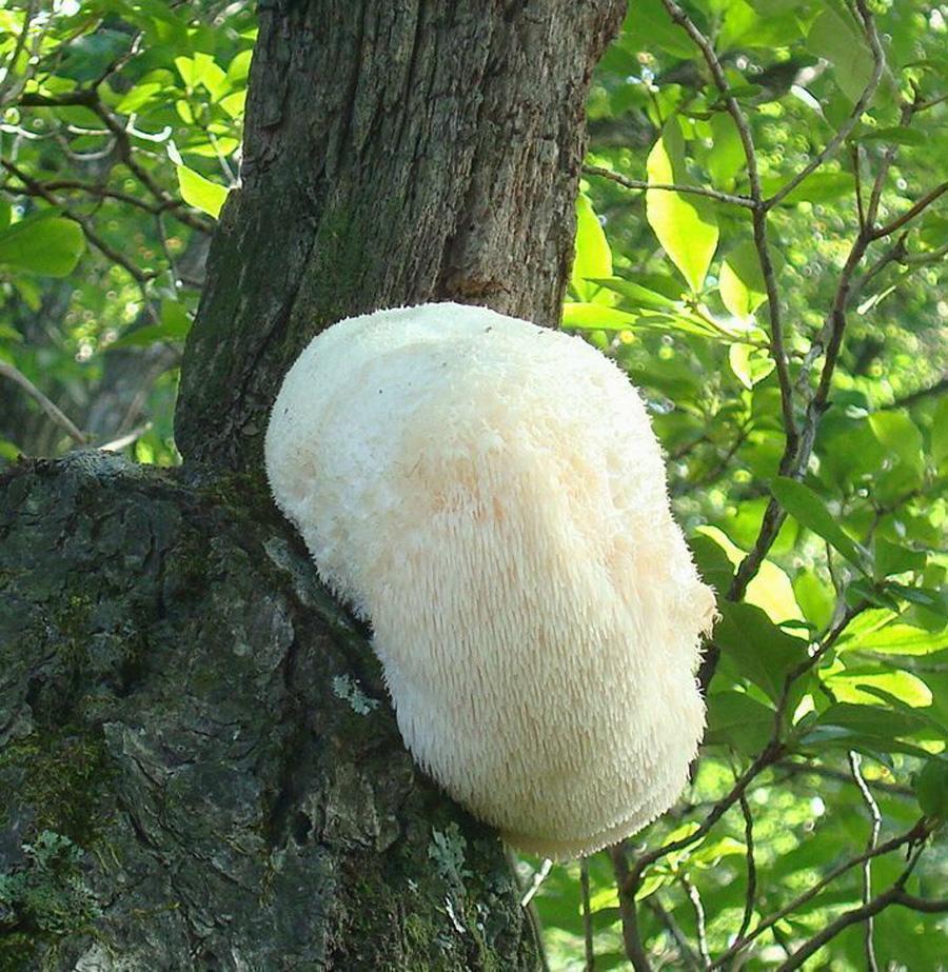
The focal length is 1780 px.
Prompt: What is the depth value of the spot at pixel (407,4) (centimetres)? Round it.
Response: 86

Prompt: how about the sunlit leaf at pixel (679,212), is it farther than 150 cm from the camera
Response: No

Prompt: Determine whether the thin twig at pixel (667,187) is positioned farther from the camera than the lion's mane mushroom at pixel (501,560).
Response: Yes

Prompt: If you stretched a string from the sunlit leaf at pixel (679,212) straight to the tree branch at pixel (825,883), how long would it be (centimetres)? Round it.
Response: 37

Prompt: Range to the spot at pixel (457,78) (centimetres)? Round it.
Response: 86

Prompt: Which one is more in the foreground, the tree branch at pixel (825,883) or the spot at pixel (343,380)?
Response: spot at pixel (343,380)

